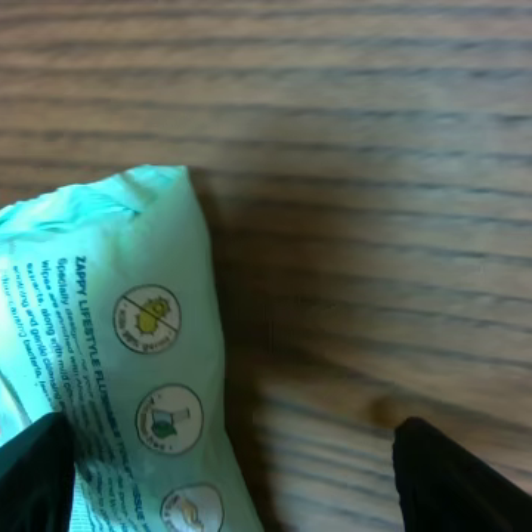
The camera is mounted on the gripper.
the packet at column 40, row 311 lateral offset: Left: 0.038 m
